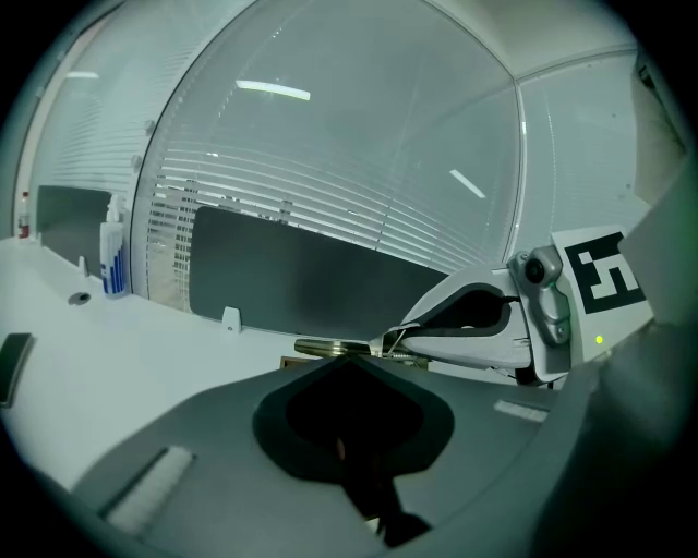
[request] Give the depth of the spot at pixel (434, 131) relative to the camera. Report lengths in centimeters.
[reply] 35.3cm.
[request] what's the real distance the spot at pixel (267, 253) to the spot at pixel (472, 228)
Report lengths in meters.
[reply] 0.628m.
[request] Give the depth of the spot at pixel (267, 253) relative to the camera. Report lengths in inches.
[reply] 11.9in.
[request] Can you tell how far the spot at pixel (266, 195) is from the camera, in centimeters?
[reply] 30.3cm.
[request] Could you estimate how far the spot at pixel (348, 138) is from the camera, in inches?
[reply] 12.3in.
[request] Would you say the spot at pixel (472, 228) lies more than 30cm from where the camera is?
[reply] Yep.
